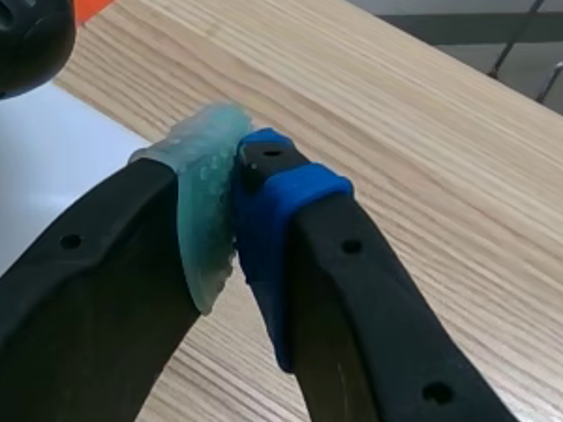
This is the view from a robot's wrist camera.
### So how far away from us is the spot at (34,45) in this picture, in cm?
Somewhere near 16.6 cm.

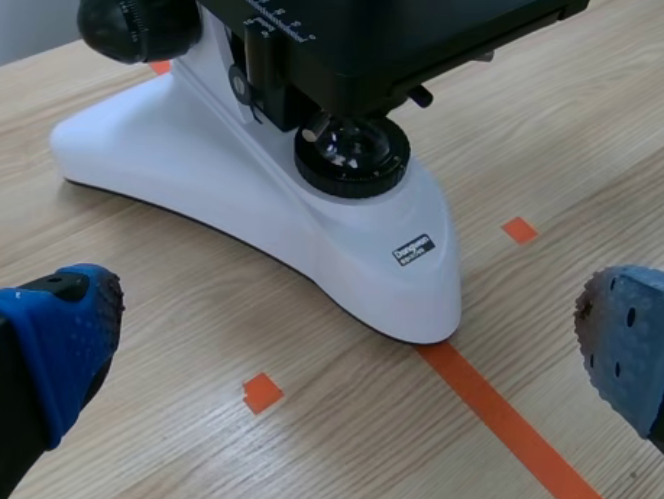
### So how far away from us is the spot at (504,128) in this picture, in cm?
Somewhere near 48.5 cm.

